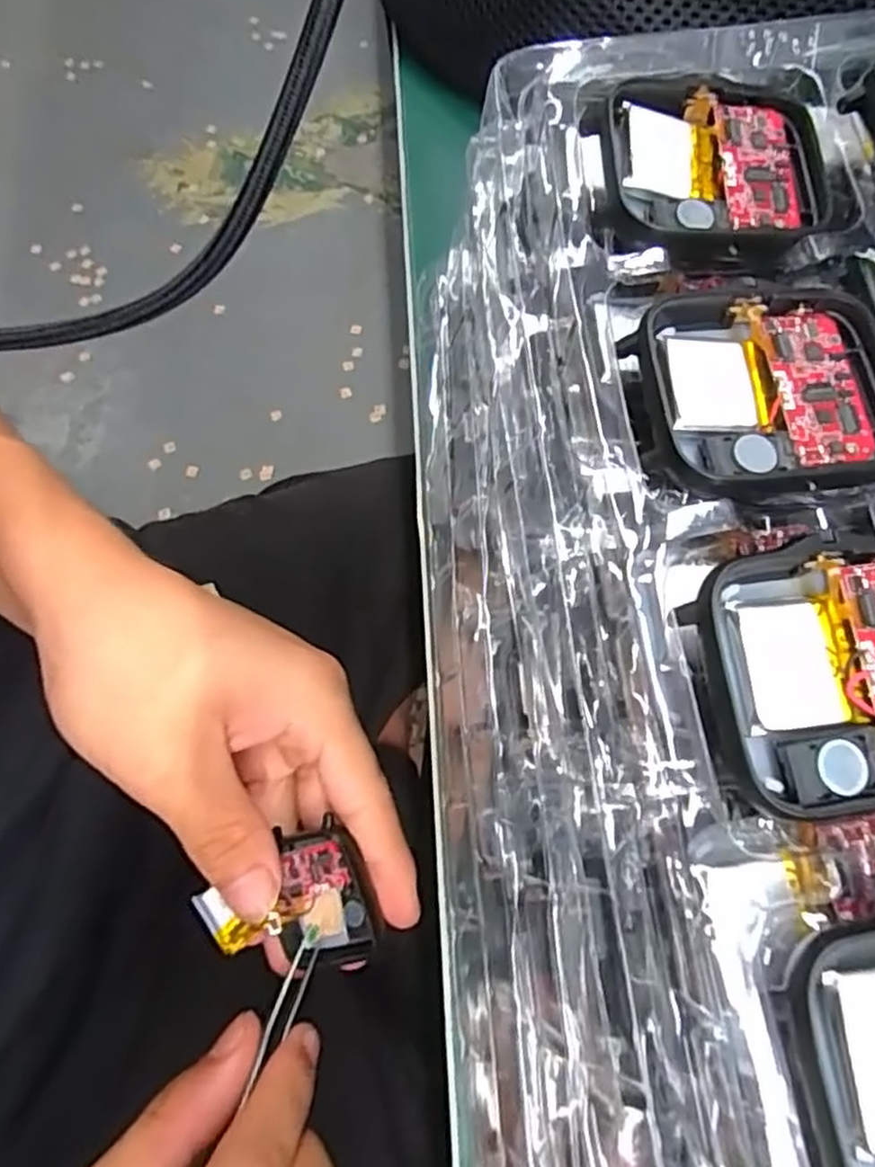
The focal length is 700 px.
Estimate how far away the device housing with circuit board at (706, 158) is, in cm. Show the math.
Opposite edges: (600, 169), (825, 169)
True size ≈ 4.4 cm
Apparent size = 825 - 600 = 225 px
Depth = focal length × true size / apparent size = 700 × 4.4 / 225 = 13.7 cm
